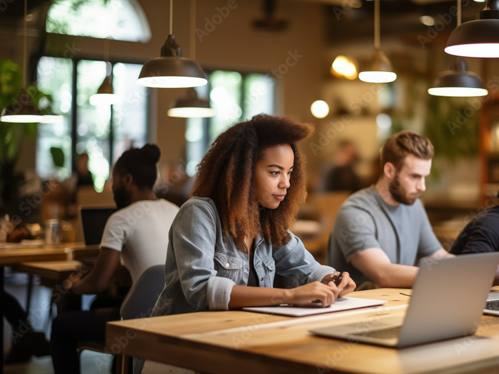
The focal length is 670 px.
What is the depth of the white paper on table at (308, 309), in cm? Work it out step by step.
Opposite edges: (259, 312), (383, 300)
Real size ≈ 34.7 cm
Apparent size = √((383 − 259)² + (312 − 300)²) = 125 px
Distance = focal length × real size / apparent size = 670 × 34.7 / 125 = 186.0 cm
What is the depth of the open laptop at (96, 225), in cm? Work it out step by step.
Opposite edges: (98, 206), (98, 244)
Real size ≈ 21.7 cm
Apparent size = 244 − 206 = 38 px
Distance = focal length × real size / apparent size = 670 × 21.7 / 38 = 382.6 cm
